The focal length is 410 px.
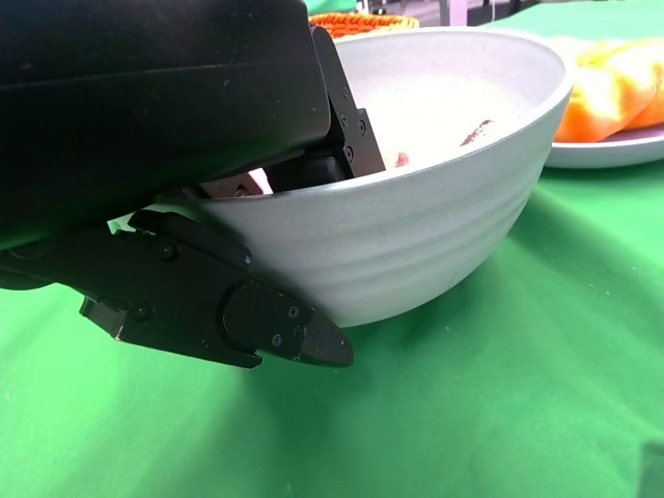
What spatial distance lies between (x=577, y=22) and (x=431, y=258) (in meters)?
0.615

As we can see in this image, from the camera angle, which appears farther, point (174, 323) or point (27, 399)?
point (27, 399)

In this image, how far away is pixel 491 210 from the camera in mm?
131

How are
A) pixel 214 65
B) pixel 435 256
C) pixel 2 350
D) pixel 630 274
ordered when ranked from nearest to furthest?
1. pixel 214 65
2. pixel 435 256
3. pixel 630 274
4. pixel 2 350

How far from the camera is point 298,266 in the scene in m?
0.128

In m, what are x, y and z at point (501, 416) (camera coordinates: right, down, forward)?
(0.057, 0.059, 0.141)

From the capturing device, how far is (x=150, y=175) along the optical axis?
74 mm

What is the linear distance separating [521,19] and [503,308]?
2.083 feet

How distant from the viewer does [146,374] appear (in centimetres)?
18.5

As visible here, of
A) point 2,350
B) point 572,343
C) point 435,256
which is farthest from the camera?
point 2,350

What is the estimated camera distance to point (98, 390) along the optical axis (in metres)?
0.183

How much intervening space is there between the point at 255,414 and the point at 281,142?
0.366 feet

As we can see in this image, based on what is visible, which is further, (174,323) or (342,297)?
(342,297)

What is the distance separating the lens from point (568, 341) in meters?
0.160

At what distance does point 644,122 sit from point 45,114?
31.7 centimetres

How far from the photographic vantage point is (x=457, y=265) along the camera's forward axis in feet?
0.479

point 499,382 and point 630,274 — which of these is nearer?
point 499,382

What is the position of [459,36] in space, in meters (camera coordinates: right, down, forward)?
(0.065, -0.116, 0.219)

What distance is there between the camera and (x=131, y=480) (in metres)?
0.146

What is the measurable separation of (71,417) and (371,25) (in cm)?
37.2

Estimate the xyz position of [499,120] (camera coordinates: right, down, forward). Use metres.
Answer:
(0.082, -0.066, 0.208)

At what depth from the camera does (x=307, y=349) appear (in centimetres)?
12.7

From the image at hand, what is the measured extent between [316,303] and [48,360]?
0.517 ft
